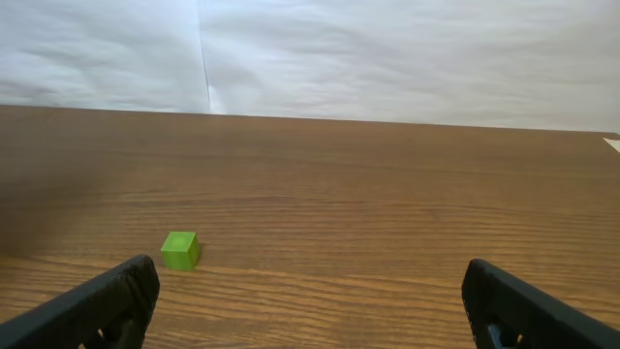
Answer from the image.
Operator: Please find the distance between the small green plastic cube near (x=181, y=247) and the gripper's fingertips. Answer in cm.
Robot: 23.7
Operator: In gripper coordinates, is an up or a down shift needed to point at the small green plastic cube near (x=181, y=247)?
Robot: down
